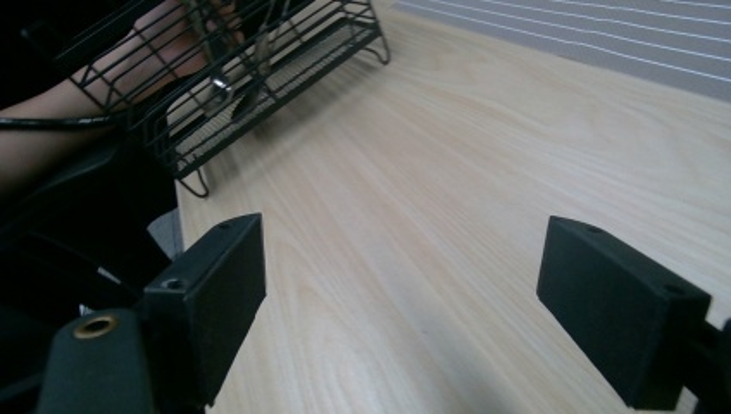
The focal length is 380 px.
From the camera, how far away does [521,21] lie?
0.276 meters

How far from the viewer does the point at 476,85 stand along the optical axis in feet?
0.821

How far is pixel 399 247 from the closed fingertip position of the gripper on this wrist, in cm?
8.2

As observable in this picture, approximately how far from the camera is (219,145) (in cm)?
28.9

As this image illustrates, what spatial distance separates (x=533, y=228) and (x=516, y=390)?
6.9 centimetres

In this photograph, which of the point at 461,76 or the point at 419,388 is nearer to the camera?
the point at 419,388

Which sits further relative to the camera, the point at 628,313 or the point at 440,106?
the point at 440,106

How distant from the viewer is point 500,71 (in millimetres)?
249

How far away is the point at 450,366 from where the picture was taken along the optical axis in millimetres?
145

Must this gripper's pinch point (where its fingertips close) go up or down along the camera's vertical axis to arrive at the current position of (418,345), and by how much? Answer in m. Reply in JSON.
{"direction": "down", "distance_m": 0.051}

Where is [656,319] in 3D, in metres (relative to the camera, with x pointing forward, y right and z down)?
(0.063, 0.050, 0.019)

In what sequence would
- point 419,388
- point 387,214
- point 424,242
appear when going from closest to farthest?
point 419,388, point 424,242, point 387,214

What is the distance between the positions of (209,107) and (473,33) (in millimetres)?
230

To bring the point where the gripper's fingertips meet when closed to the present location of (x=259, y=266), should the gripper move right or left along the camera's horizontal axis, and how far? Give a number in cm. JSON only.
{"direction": "left", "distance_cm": 3.5}

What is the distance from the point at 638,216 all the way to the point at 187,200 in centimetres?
31.6

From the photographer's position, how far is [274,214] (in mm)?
255

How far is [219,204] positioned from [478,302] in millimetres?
217

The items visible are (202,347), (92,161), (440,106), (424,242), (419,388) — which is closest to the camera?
(202,347)

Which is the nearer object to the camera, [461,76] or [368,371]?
[368,371]

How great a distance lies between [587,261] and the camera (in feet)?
0.266

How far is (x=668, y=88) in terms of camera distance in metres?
0.183

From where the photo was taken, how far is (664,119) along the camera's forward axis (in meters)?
0.172

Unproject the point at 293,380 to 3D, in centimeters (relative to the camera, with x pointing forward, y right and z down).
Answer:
(17.0, -3.2, 7.9)

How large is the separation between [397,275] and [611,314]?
0.114 m

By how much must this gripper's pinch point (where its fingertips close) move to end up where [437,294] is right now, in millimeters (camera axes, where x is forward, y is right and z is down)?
(54, 23, 32)

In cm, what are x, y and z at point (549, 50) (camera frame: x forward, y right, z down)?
(24.1, 11.9, -10.1)

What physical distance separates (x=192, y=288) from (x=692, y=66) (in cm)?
24.2
